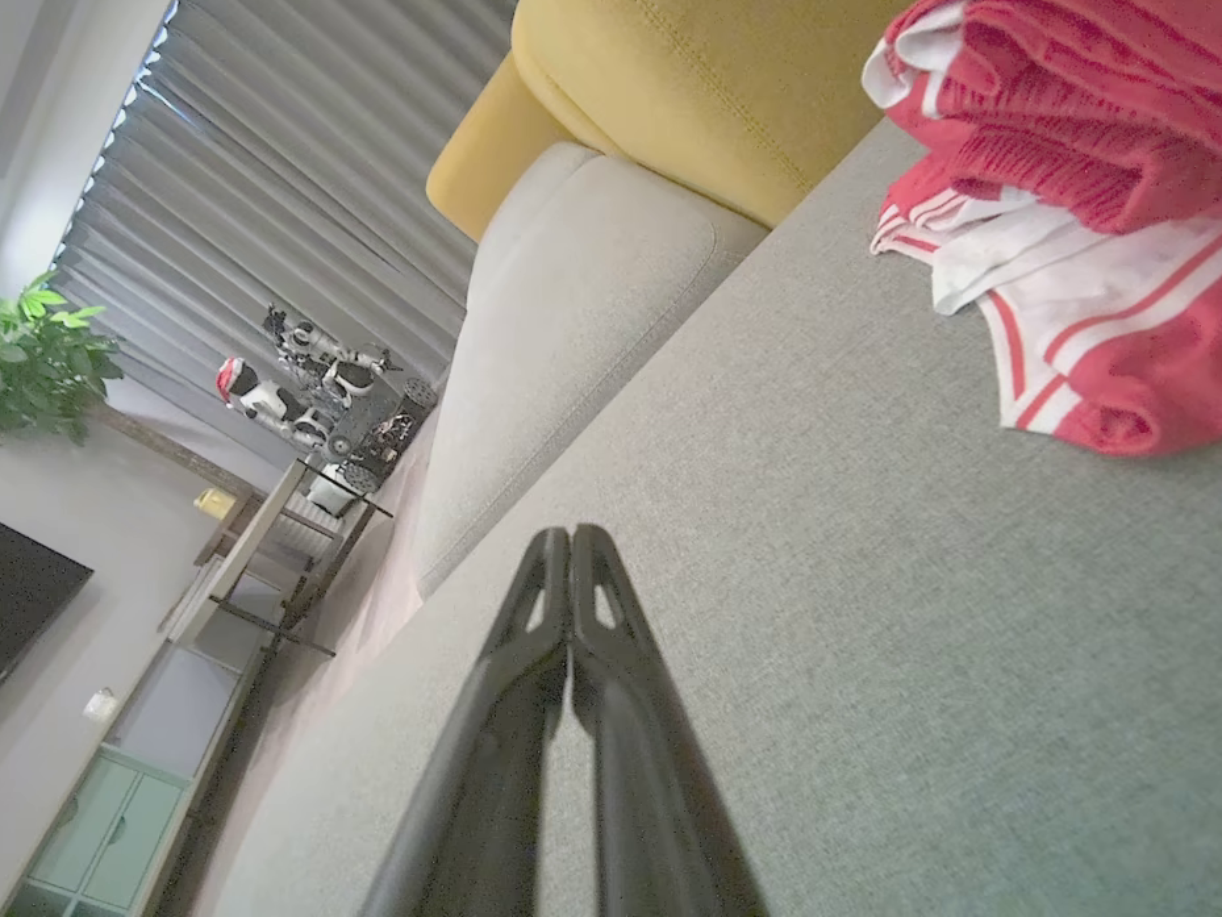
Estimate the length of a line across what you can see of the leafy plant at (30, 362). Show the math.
Actual span ≈ 65.3 cm
Edge pixels: (12, 300), (52, 433)
Span in pixels = sqrt((52 - 12)^2 + (433 - 300)^2) = 139 px
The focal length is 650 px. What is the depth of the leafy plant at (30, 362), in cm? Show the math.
Depth = focal length * actual span / span in pixels = 650 * 65.3 / 139 = 305.4 cm
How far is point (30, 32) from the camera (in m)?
2.784
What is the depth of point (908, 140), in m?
0.338
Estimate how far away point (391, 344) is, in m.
3.920
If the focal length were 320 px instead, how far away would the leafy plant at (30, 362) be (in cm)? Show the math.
Depth = focal length * actual span / span in pixels = 320 * 65.3 / 139 = 150.3 cm
